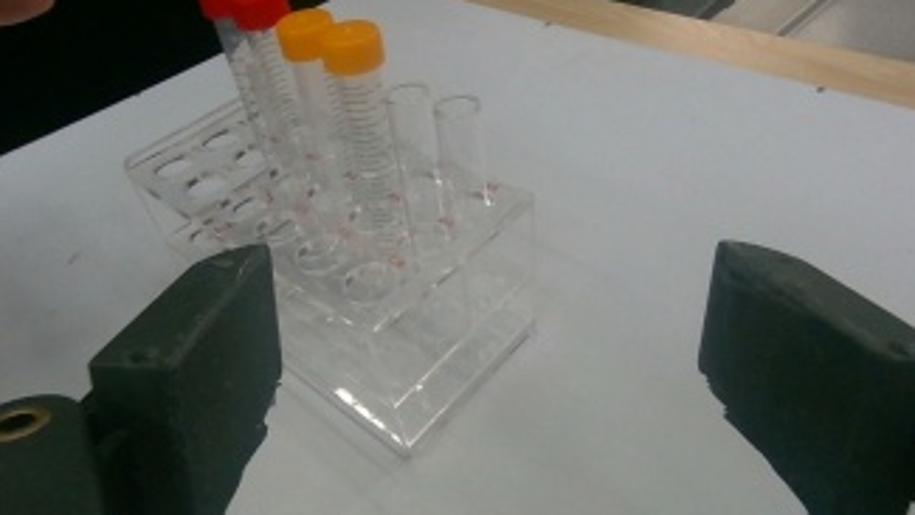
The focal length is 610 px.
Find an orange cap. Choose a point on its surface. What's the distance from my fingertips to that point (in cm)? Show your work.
Where the fingertips would meet: at (495, 322), depth ≈ 11.2 cm
Orange cap: at (350, 43), depth ≈ 19.7 cm
Ahead = object depth − fingertip depth = 19.7 − 11.2 = 8.5 cm
Right of the fingertips ≈ -4.0 cm
Down from the fingertips ≈ -8.5 cm
Straight-line distance = √(ahead² + right² + down²) = √(8.5² + (-4.0)² + (-8.5)²) = 12.7 cm
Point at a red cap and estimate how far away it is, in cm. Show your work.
Location: (260, 1)
Opposite edges: (235, 5), (288, 5)
Size in the image = 288 − 235 = 53 px
Physical size ≈ 1.9 cm
Distance from the camera = focal length × physical size ÷ size in the image = 610 × 1.9 ÷ 53 = 21.9 cm
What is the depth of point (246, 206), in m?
0.232
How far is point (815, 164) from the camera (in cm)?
31.9
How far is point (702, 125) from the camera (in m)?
0.355
